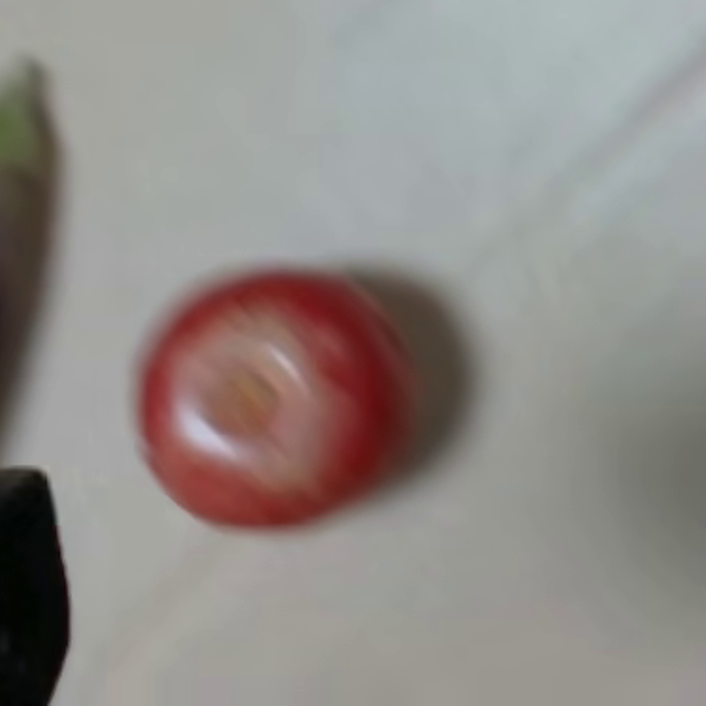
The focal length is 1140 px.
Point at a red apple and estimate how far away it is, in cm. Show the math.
Pixel: (279, 396)
Edge pixels: (138, 399), (413, 399)
Span in pixels = 413 − 138 = 275 px
Real span ≈ 7.1 cm
Distance = focal length × real span / span in pixels = 1140 × 7.1 / 275 = 29.4 cm
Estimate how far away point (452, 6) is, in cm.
37.3
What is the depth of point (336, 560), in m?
0.346
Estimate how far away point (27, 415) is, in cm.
34.9
